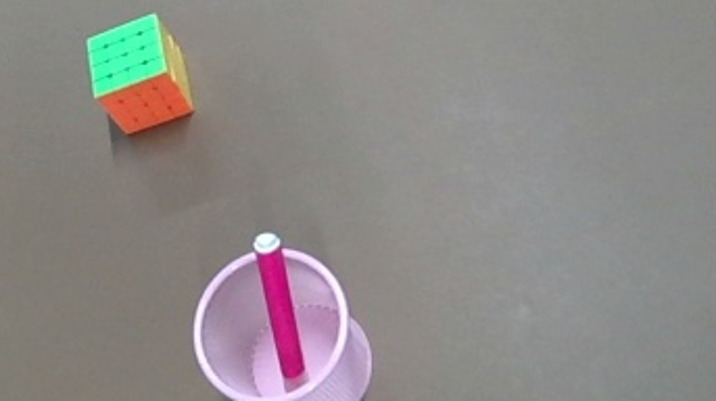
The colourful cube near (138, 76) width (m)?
0.073
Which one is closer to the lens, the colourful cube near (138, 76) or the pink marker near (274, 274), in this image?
pink marker
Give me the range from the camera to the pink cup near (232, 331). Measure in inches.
19.9
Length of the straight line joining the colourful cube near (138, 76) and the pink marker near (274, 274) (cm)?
22.5
